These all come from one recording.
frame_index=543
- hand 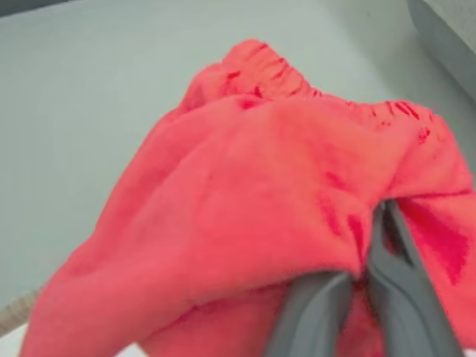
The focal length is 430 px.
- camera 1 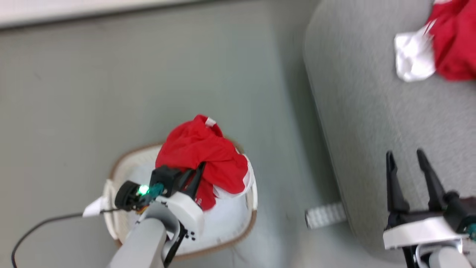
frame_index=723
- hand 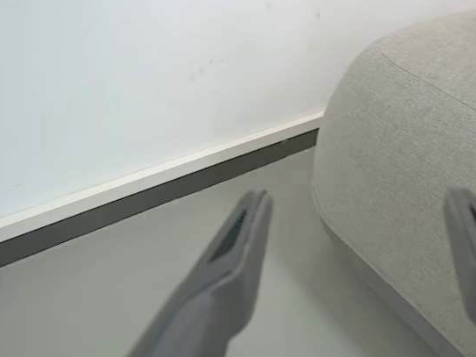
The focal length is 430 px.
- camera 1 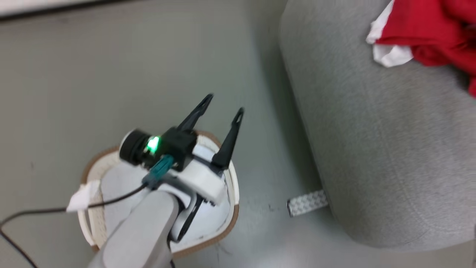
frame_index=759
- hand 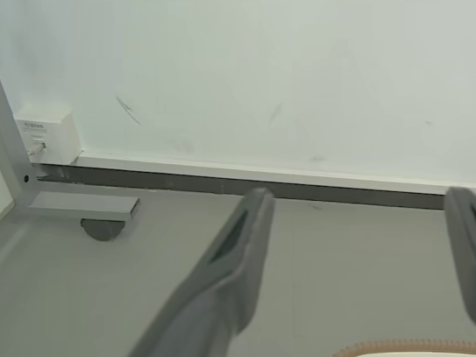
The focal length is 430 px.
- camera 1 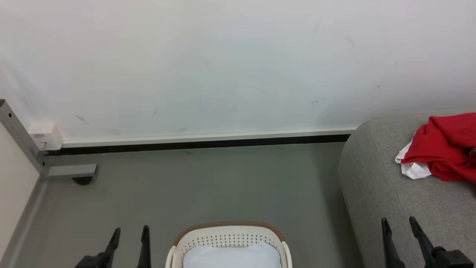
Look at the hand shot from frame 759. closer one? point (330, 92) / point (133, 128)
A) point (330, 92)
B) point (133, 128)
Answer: A) point (330, 92)
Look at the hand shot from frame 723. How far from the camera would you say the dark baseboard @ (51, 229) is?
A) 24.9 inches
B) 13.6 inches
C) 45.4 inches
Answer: A) 24.9 inches
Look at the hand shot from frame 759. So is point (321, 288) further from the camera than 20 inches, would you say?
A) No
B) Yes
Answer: B) Yes
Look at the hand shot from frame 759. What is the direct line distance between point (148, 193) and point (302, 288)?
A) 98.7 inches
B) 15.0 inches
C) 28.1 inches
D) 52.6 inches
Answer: B) 15.0 inches
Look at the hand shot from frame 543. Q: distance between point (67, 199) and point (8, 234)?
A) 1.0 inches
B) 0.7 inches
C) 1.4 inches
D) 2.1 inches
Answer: D) 2.1 inches
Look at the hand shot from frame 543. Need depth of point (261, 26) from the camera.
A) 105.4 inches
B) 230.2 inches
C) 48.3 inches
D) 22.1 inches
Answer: D) 22.1 inches
